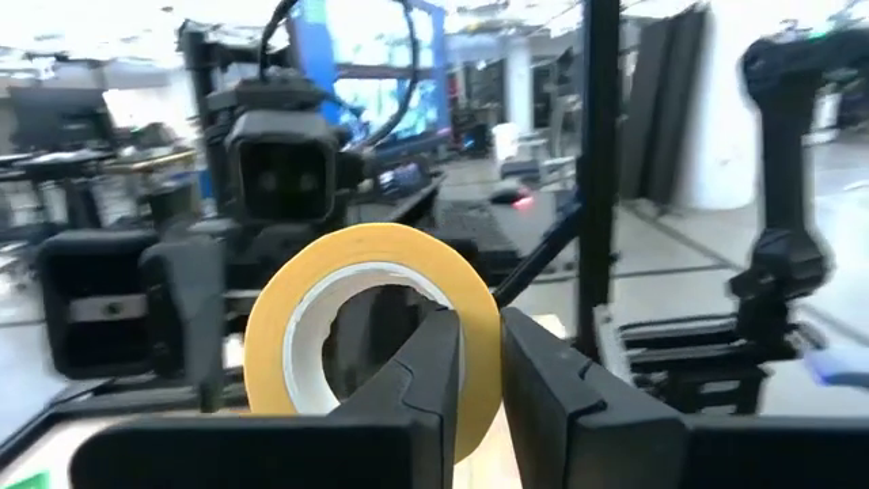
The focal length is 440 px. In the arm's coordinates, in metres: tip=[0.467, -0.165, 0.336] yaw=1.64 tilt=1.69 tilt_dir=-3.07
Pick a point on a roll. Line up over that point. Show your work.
Roll: at (356, 272)
Going straight down, the gripper lands at: (479, 325)
Gap right in the picture ≈ -0.031 m
Gap up in the picture ≈ 0.006 m
Picture right, in the arm's axes = (cos(yaw), sin(yaw)) = (cos(1.64), sin(1.64)) = (-0.069, 0.998)
Picture up, in the arm's axes = (-sin(yaw), cos(yaw)) = (-0.998, -0.069)
Move = gap right · picture right + gap up · picture up = -0.031 · (-0.069, 0.998) + 0.006 · (-0.998, -0.069) = (-0.004, -0.031) m
Target = tip + move = (0.467, -0.165) + (-0.004, -0.031) = (0.463, -0.196) m
Length of the move = √((-0.004)² + (-0.031)²) = 0.031 m
Lined up already (within 0.02 m)? 0.031 ≥ 0.02, so no
